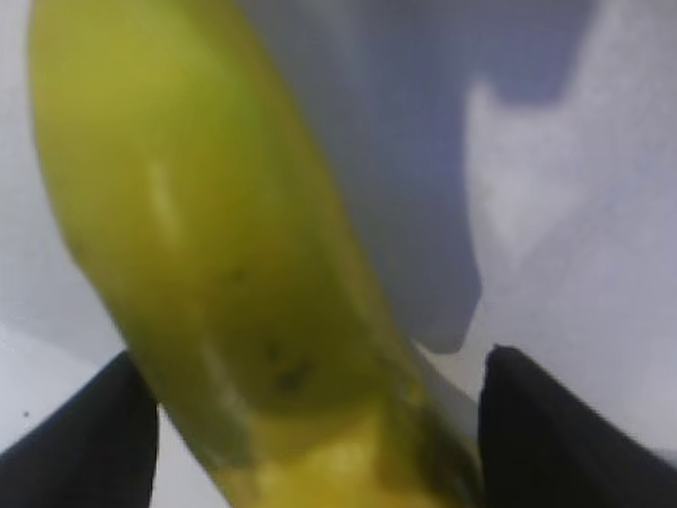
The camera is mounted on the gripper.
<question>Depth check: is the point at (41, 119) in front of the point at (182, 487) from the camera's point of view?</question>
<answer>yep</answer>
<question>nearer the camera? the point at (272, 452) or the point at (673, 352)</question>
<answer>the point at (272, 452)</answer>
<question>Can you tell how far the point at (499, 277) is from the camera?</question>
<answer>4.9 inches</answer>
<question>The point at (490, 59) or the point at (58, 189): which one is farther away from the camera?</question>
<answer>the point at (490, 59)</answer>
